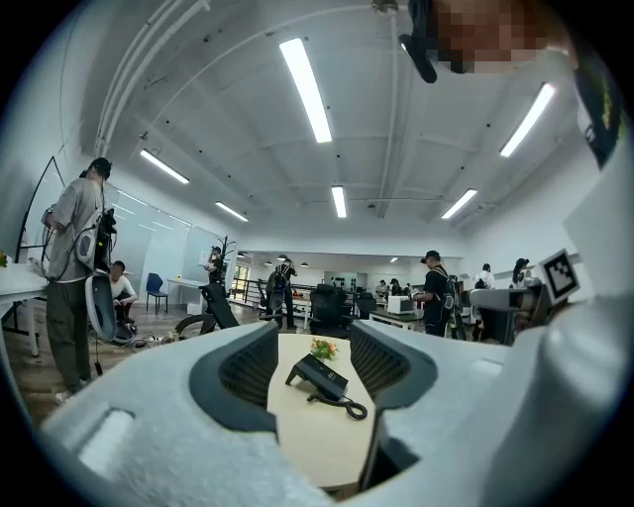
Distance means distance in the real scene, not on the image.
### Between point [451, 235] and point [282, 128], what's the distance?
5.66 metres

### I'm wondering how far point [447, 237] is from point [407, 175].
2.82 metres

### which of point [451, 235] and point [282, 128] does the camera see from farther away
Point [451, 235]

### Say how far point [182, 209] is from point [322, 266].
5.04 metres

### How do point [447, 237] and point [407, 175] compare, which is closer to the camera?
Point [407, 175]

### Let me know whether point [260, 225] is farther from the camera than 14 metres.
No

### What is the depth value of point [182, 209]?
3.34 metres

